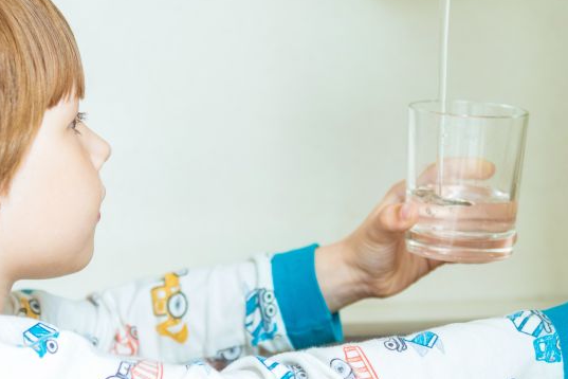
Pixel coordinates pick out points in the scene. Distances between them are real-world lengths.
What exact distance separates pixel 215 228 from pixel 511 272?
0.30m

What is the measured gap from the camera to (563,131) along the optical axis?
124cm

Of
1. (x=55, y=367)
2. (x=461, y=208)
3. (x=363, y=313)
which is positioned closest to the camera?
(x=55, y=367)

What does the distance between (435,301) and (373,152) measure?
0.16 metres

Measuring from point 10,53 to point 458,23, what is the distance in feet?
1.80

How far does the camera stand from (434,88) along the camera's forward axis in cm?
122

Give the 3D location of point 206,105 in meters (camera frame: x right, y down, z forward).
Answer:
(-0.07, -0.08, 1.19)

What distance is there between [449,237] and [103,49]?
0.42 metres

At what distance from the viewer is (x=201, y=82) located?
1186 mm

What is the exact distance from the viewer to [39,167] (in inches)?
32.1

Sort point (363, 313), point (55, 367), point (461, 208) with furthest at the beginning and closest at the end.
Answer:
point (363, 313) > point (461, 208) > point (55, 367)

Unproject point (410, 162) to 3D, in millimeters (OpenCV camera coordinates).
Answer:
(89, -19, 898)

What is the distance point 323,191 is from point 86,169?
0.42 m

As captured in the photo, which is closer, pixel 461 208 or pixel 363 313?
pixel 461 208

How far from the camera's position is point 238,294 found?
40.9 inches

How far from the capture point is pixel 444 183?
2.89 ft

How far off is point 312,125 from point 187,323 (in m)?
0.27

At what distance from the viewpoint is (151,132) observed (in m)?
1.19

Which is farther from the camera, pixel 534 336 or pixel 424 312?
pixel 424 312

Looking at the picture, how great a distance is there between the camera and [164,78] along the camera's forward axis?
118cm

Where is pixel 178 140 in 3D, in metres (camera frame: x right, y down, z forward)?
(-0.10, -0.05, 1.19)

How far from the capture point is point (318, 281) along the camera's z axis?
3.41ft

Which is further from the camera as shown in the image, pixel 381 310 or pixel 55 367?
pixel 381 310
